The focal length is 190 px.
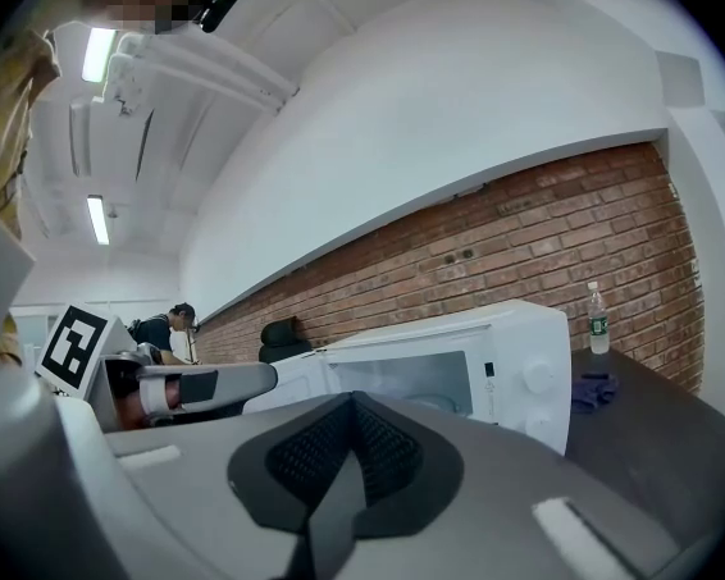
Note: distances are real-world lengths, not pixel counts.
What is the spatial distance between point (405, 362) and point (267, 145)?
1788mm

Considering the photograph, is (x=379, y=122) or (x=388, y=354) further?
(x=379, y=122)

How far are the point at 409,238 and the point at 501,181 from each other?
44.5 centimetres

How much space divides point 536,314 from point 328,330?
99.6cm

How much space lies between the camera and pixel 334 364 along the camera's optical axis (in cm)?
42.2

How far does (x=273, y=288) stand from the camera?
1.40 m

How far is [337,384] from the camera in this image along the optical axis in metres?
0.41

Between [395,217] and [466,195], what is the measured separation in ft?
1.00

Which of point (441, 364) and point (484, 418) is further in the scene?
point (441, 364)

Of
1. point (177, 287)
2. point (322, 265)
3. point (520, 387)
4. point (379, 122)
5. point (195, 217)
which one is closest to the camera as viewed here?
point (520, 387)

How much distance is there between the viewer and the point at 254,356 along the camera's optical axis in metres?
1.60

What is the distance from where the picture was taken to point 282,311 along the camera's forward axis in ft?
4.38

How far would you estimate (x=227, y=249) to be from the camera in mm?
1598

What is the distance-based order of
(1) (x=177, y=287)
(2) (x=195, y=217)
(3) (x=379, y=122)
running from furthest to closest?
(1) (x=177, y=287) → (2) (x=195, y=217) → (3) (x=379, y=122)

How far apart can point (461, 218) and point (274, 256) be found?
41.04 inches

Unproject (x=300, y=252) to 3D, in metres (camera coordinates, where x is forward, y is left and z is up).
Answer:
(1.011, 0.335, 0.203)

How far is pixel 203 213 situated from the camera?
7.204 feet

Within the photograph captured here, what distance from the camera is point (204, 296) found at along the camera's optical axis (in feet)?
6.82

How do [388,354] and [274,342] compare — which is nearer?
[388,354]

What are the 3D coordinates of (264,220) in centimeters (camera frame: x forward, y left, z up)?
(121.6, 67.2, 48.4)

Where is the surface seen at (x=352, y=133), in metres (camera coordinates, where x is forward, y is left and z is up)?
(0.820, 0.043, 0.777)

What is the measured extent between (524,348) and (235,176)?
2362 mm

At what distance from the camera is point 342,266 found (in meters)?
1.02
